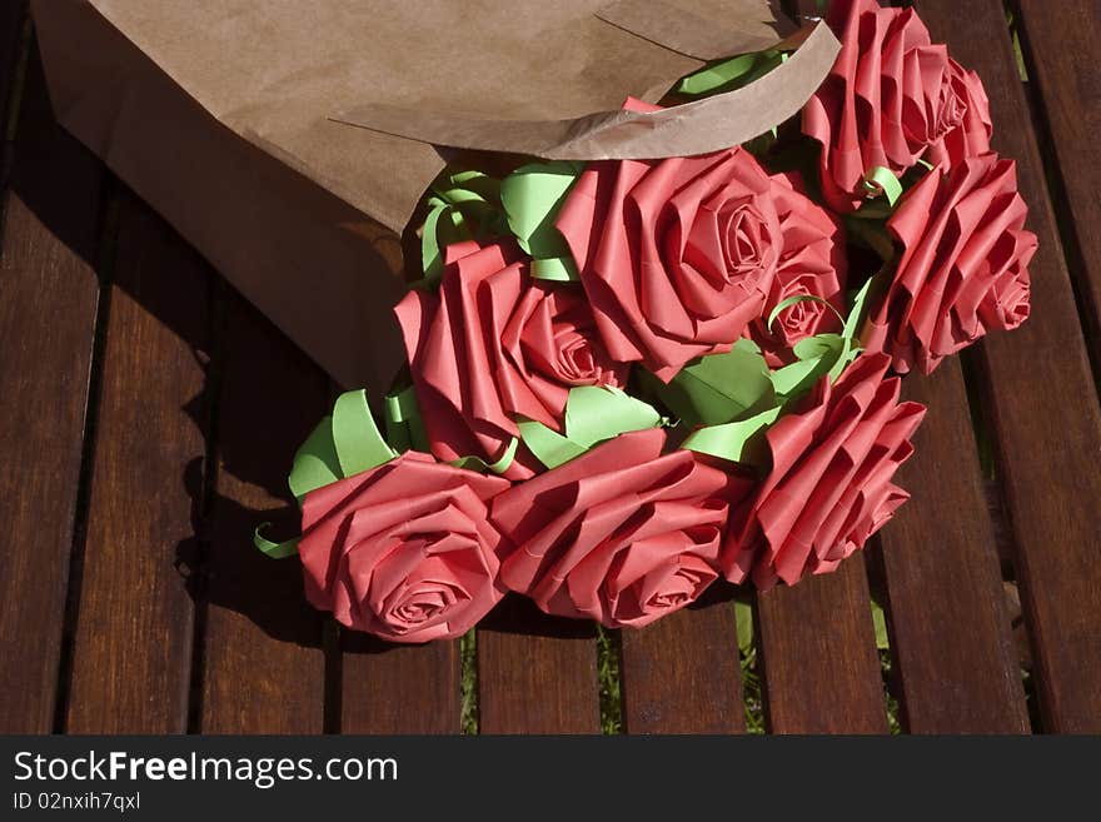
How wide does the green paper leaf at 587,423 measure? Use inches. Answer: 1.0 in
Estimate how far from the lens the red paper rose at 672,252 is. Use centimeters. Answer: 71.3 cm
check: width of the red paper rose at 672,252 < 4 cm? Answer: no
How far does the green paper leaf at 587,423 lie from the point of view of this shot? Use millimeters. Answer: 741 mm
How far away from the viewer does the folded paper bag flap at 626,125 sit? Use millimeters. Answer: 707 mm
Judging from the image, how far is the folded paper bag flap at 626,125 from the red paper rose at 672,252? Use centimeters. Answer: 5.3 cm
